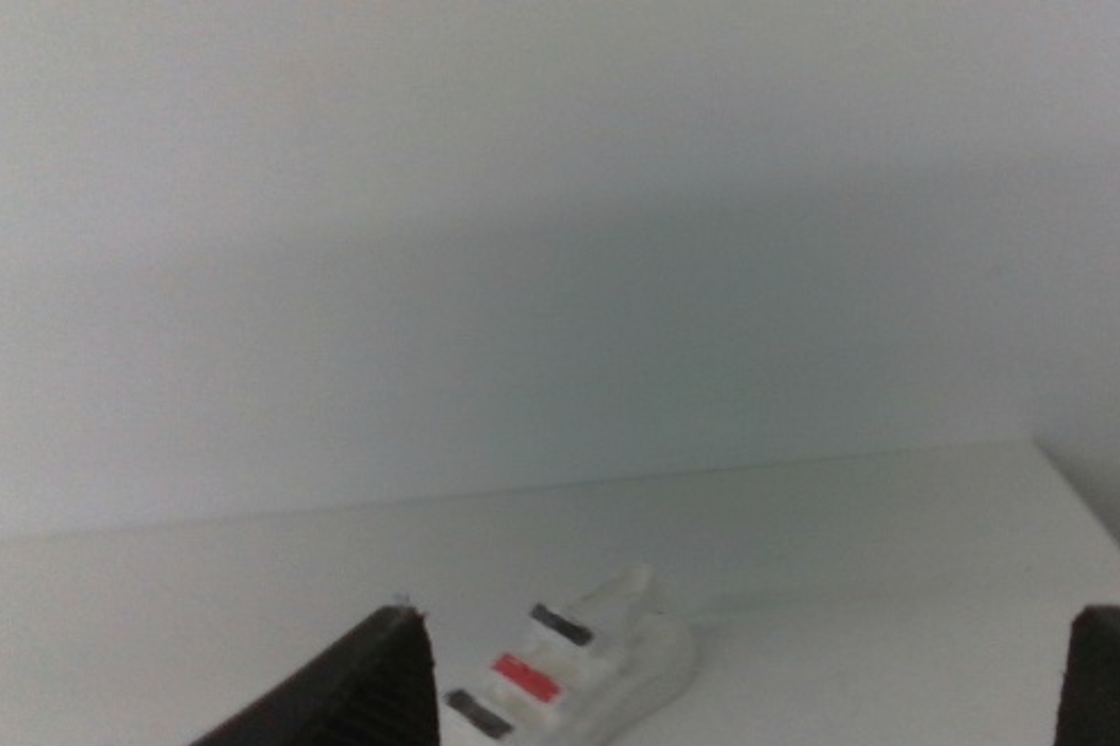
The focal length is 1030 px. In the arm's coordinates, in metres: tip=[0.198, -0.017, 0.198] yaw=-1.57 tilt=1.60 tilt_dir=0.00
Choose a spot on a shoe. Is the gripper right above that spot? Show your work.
Shoe: at (563, 694)
Where the gripper would land: below the picture
Gap right in the picture ≈ -0.077 m
Gap up in the picture ≈ 0.252 m
Picture right, in the arm's axes = (cos(yaw), sin(yaw)) = (cos(-1.57), sin(-1.57)) = (0.001, -1.000)
Picture up, in the arm's axes = (-sin(yaw), cos(yaw)) = (1.000, 0.001)
Move = gap right * picture right + gap up * picture up = -0.077 * (0.001, -1.000) + 0.252 * (1.000, 0.001) = (0.252, 0.077) m
Target = tip + move = (0.198, -0.017) + (0.252, 0.077) = (0.450, 0.060) m
Length of the move = sqrt(0.252^2 + 0.077^2) = 0.264 m
Lined up (within 0.02 m)? 0.264 >= 0.02, so no
